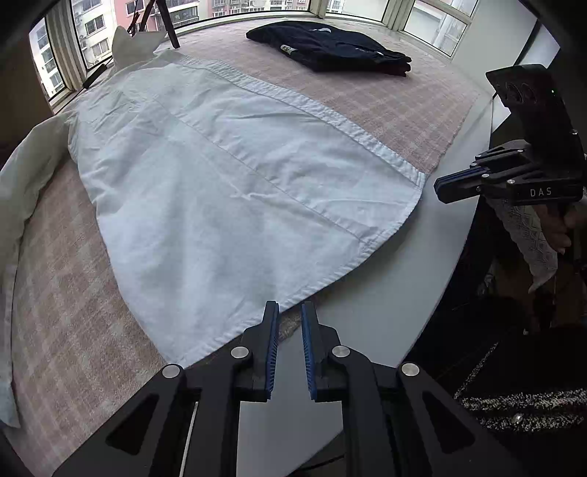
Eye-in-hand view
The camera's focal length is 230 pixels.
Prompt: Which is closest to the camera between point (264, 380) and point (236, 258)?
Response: Point (264, 380)

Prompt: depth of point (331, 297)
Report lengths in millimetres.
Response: 139 mm

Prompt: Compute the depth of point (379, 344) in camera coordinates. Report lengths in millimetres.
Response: 130 mm

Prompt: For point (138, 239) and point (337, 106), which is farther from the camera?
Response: Point (337, 106)

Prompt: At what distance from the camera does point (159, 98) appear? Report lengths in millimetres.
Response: 181 mm

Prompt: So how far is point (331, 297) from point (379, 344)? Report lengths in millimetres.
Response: 47 mm

